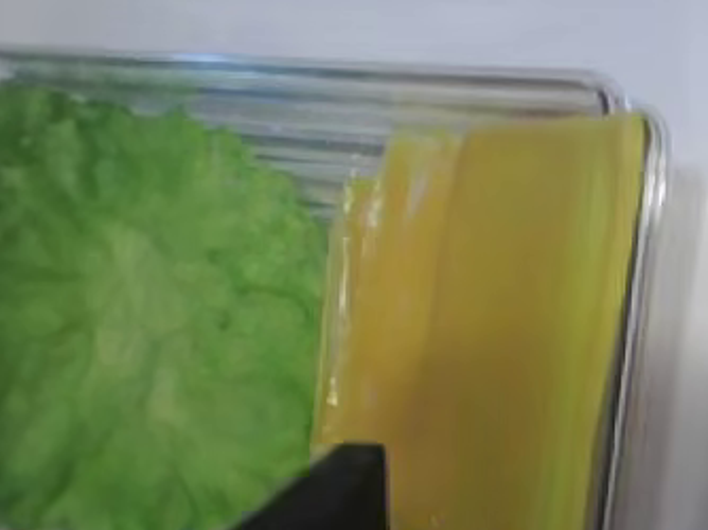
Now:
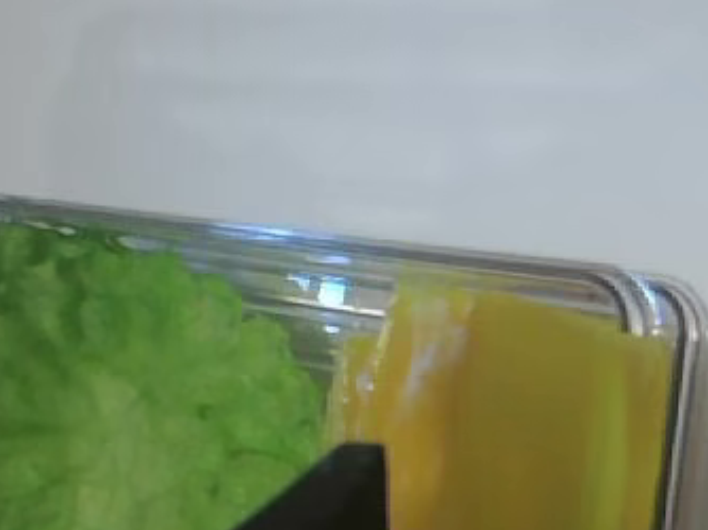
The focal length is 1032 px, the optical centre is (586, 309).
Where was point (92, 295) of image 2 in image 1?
[107, 155]
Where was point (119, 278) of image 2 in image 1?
[133, 138]
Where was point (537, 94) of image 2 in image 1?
out of view
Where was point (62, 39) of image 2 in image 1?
out of view
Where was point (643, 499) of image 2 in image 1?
[620, 252]
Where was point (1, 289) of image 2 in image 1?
[25, 142]
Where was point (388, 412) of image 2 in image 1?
[389, 237]
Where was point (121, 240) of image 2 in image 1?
[134, 105]
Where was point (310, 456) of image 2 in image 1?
[313, 291]
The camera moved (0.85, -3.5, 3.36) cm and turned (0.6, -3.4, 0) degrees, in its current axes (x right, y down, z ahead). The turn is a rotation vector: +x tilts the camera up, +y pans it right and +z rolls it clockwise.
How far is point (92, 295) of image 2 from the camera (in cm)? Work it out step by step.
Match in image 1: (107, 155)
Lens distortion: small
Corrected for the turn = (107, 155) rotated by (-0.6, 3.4, 0) degrees = (180, 170)
Parallax in y = 170 - 295 = -125 px
Pixels from centre = 170 - 309 = -139 px
Depth = (focal length * move down - pixels from centre * move ahead) / parallax = (1032 * (-3.5) - (-139) * 3.36) / (-125) = (-3612 - (-467.04)) / (-125) = -3144.96 / (-125) = 25.2 cm
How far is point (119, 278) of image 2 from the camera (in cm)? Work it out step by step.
Match in image 1: (133, 138)
Lens distortion: small
Corrected for the turn = (133, 138) rotated by (-0.6, 3.4, 0) degrees = (205, 153)
Parallax in y = 153 - 278 = -125 px
Pixels from centre = 153 - 309 = -156 px
Depth = (focal length * move down - pixels from centre * move ahead) / parallax = (1032 * (-3.5) - (-156) * 3.36) / (-125) = (-3612 - (-524.16)) / (-125) = -3087.84 / (-125) = 24.7 cm
